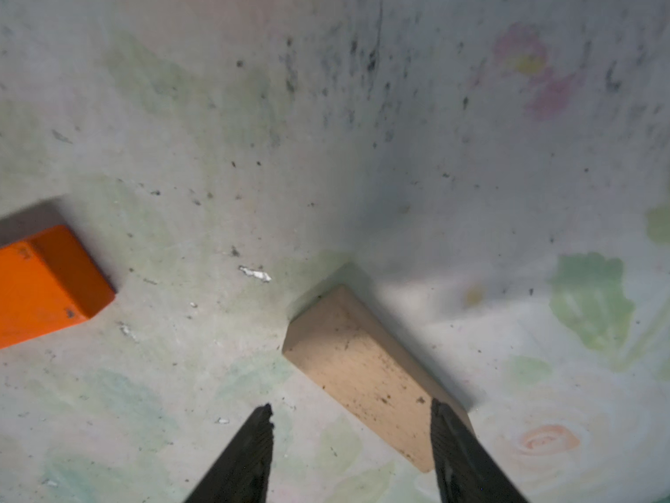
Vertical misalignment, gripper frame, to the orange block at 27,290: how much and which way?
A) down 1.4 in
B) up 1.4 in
B) up 1.4 in
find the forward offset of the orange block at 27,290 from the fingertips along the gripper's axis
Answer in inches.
0.6 in.
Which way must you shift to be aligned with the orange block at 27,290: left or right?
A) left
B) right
A) left
